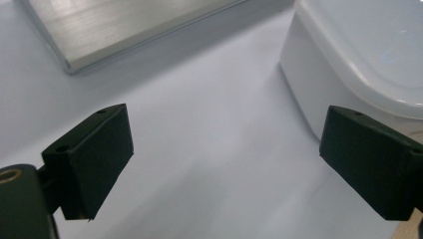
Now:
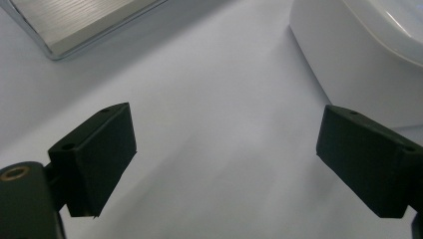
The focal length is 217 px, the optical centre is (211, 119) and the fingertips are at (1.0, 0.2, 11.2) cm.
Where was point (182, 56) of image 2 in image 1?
[184, 81]
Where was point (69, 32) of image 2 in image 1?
[88, 51]
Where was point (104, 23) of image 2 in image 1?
[119, 46]
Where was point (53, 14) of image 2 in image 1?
[74, 34]
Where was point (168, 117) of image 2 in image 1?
[170, 133]
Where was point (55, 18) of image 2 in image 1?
[76, 37]
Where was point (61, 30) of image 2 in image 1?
[80, 48]
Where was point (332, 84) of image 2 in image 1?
[314, 116]
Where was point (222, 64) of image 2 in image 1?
[220, 91]
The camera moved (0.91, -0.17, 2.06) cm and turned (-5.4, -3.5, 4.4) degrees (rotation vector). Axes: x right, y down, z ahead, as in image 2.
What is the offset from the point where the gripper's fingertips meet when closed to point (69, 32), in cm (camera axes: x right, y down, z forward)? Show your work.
In image 1: (88, 51)
Lens distortion: small
With the camera's turn undone = (88, 51) rotated by (5.4, 3.5, -4.4) degrees = (96, 40)
Parallax in x = 96 - 69 = 27 px
Pixels from centre = 96 - 211 = -115 px
Depth = (focal length * move right - pixels from centre * move ahead) / parallax = (217 * 0.91 - (-115) * 2.06) / 27 = (197.47 - (-236.9)) / 27 = 434.37 / 27 = 16.1 cm
Right of the camera ~ -10.7 cm
Down from the camera ~ -6.6 cm
From the fingertips = (right, down, depth) - fingertips = (-10.7, -6.6, 16.1) - (1.0, 0.2, 11.2) = (-11.7, -6.8, 4.9) cm
Would closing now pinch that exact spot? no
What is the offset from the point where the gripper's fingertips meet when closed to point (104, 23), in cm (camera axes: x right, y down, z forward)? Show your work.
In image 1: (119, 46)
Lens distortion: small
With the camera's turn undone = (119, 46) rotated by (5.4, 3.5, -4.4) degrees = (125, 32)
Parallax in x = 125 - 104 = 21 px
Pixels from centre = 125 - 211 = -86 px
Depth = (focal length * move right - pixels from centre * move ahead) / parallax = (217 * 0.91 - (-86) * 2.06) / 21 = (197.47 - (-177.16)) / 21 = 374.63 / 21 = 17.8 cm
Right of the camera ~ -8.9 cm
Down from the camera ~ -8.0 cm
From the fingertips = (right, down, depth) - fingertips = (-8.9, -8.0, 17.8) - (1.0, 0.2, 11.2) = (-9.9, -8.2, 6.6) cm
Would closing now pinch that exact spot? no
